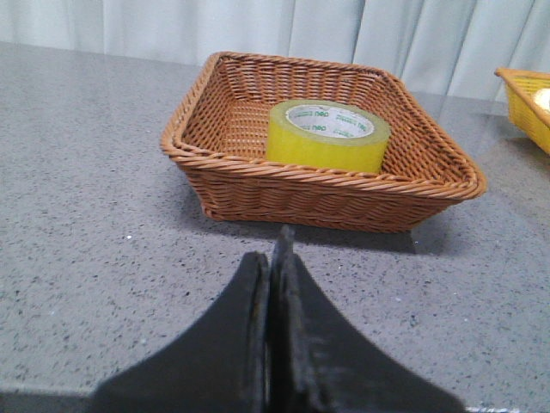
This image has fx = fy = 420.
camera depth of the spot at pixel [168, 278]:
27.3 cm.
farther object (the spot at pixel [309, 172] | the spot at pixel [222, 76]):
The spot at pixel [222, 76].
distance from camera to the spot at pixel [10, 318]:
23.1 cm.
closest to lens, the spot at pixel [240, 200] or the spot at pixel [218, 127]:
The spot at pixel [240, 200].
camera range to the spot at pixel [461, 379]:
23.2 cm.
